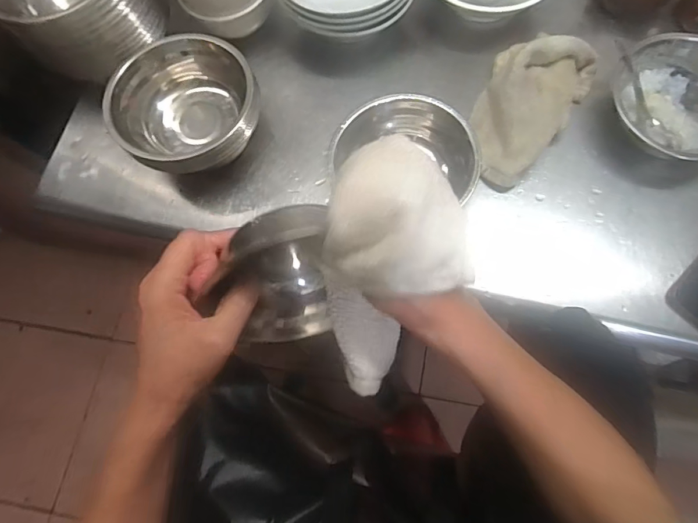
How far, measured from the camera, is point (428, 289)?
263 mm

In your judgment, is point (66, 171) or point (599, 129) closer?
point (599, 129)

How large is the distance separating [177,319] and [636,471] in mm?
313

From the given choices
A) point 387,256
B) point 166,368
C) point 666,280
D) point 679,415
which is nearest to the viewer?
point 387,256

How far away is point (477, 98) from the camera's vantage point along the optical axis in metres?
0.49

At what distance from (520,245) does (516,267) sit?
0.03 metres

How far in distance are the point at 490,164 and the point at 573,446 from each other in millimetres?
297

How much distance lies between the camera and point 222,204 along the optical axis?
508 millimetres

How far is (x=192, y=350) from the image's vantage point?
274 millimetres

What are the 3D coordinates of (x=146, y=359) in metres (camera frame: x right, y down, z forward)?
(-0.121, 0.059, 0.277)

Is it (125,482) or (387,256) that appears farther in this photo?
(125,482)

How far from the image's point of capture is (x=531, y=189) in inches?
18.28

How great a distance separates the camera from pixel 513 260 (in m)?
0.45

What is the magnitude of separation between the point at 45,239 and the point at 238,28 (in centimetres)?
102.5

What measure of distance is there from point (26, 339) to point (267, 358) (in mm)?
769

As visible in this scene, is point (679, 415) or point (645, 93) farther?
point (679, 415)

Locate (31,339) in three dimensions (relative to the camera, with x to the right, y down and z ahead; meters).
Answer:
(-0.857, 0.211, 1.283)

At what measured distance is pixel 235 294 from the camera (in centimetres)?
29.5

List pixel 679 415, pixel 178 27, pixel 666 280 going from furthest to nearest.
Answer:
pixel 679 415
pixel 178 27
pixel 666 280

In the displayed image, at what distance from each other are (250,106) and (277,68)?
118mm

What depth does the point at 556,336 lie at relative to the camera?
16.31 inches

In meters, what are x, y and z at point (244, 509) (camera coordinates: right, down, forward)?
(-0.113, 0.274, 0.498)

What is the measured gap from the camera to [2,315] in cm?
128.3
